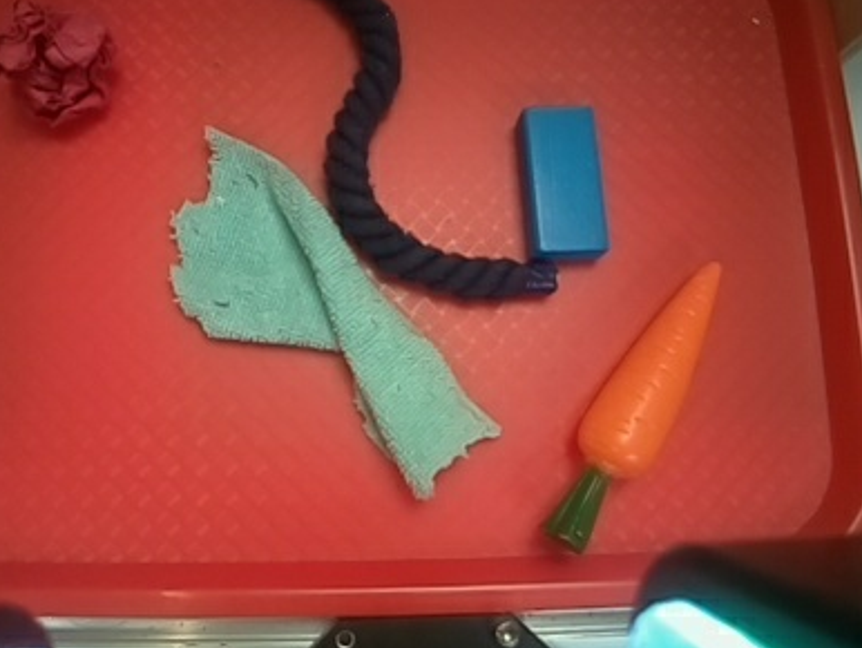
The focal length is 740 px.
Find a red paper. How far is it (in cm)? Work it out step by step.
Pixel: (56, 56)
Opposite edges: (37, 118), (63, 11)
Apparent size = sqrt((63 - 37)^2 + (118 - 11)^2) = 110 px
True size: about 4.8 cm
Depth = focal length * true size / apparent size = 740 * 4.8 / 110 = 32.3 cm
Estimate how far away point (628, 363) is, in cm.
30.1
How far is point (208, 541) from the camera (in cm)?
30.2
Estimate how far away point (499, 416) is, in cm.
30.7
